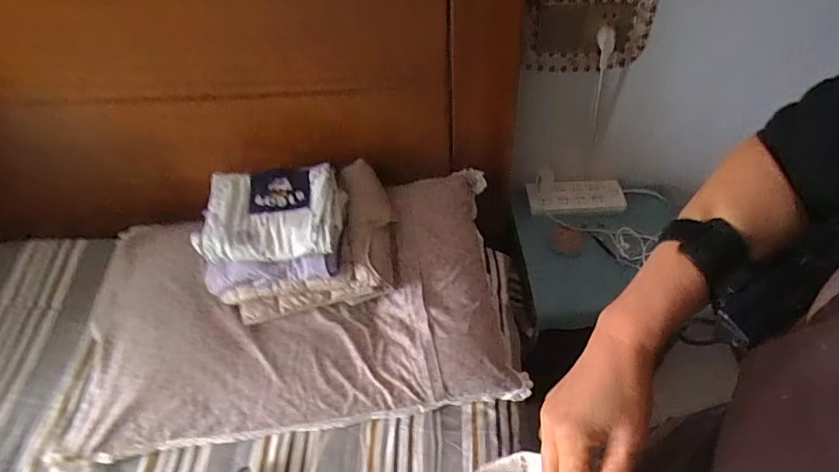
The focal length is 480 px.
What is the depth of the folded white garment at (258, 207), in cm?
77.9
